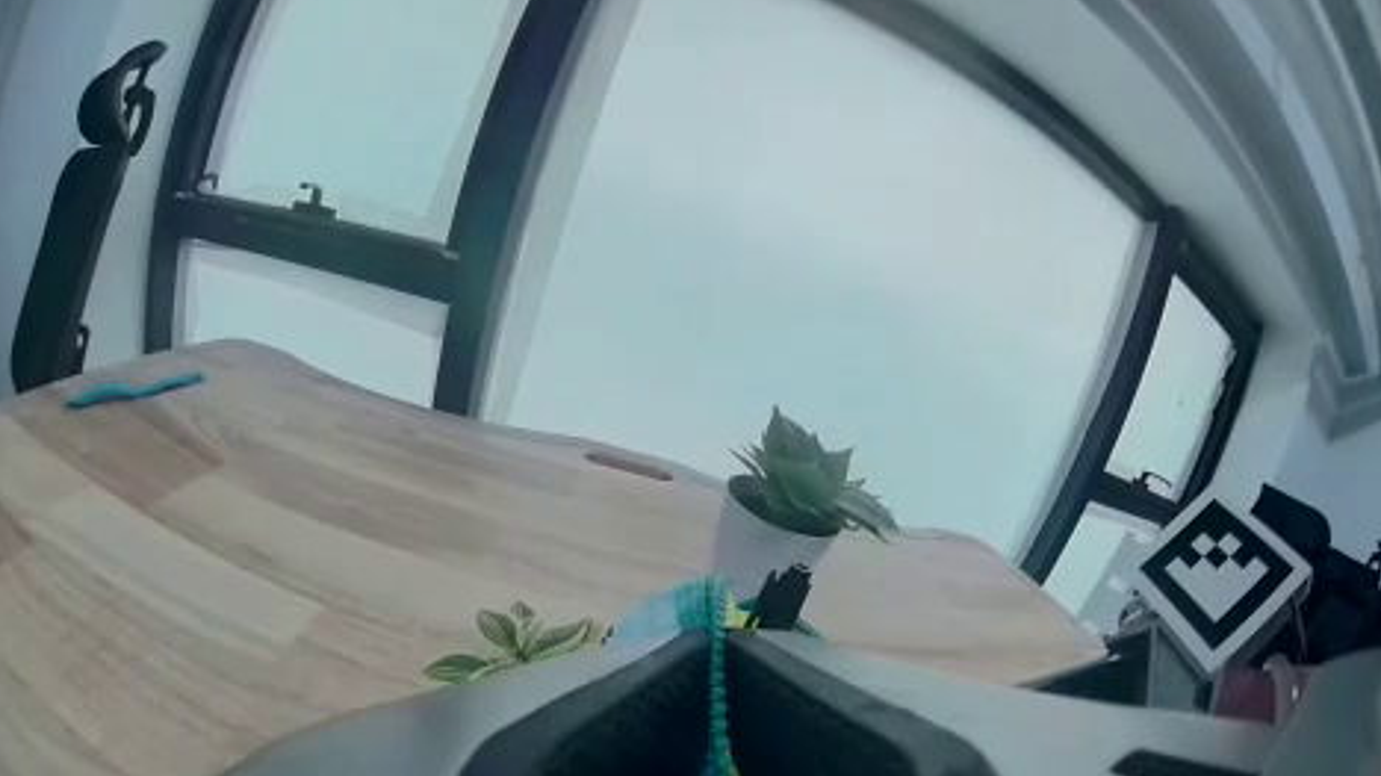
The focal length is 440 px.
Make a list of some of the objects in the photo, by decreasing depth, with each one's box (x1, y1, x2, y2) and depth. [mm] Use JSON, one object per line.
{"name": "green leafy plant", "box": [729, 407, 897, 540], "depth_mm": 356}
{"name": "potted succulent plant", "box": [711, 407, 897, 599], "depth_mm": 352}

